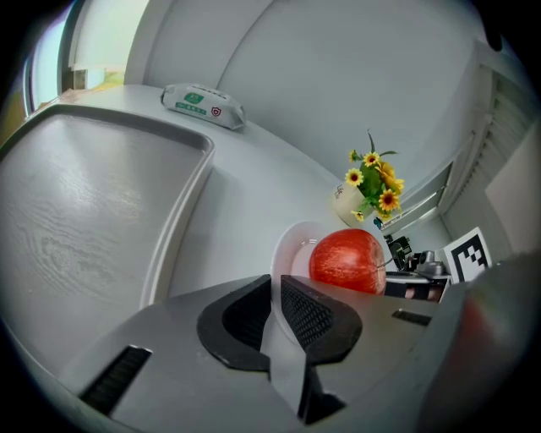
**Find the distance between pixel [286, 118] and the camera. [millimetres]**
440

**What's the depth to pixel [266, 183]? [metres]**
0.200

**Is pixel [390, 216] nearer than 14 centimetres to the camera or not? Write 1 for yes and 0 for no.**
0

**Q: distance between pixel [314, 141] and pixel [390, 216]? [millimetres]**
453

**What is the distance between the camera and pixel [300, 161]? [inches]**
14.3

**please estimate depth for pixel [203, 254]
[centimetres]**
9.5

